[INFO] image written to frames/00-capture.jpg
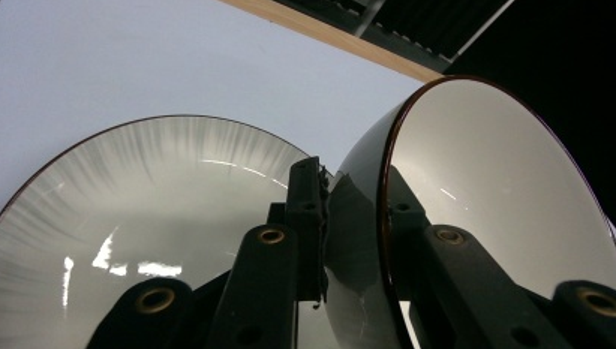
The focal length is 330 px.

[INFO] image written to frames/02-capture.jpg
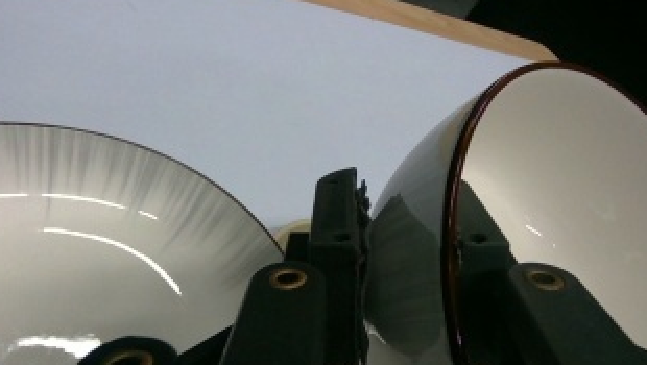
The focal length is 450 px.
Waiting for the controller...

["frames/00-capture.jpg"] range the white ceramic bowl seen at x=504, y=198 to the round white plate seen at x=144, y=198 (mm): 193
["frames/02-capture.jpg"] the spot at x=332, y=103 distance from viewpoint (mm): 325
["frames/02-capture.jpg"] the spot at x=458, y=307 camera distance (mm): 71
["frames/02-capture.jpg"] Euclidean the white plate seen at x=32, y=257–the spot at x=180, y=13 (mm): 204
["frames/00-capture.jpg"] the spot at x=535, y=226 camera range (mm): 169
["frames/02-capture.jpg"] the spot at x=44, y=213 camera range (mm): 179
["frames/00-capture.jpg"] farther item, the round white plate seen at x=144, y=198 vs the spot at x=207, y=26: spot at x=207, y=26
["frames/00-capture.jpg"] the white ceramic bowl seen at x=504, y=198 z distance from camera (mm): 175
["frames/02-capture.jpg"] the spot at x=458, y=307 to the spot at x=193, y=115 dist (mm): 220
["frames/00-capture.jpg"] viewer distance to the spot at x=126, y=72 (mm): 226
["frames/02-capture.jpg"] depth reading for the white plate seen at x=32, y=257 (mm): 171
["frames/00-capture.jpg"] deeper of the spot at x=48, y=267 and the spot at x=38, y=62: spot at x=38, y=62
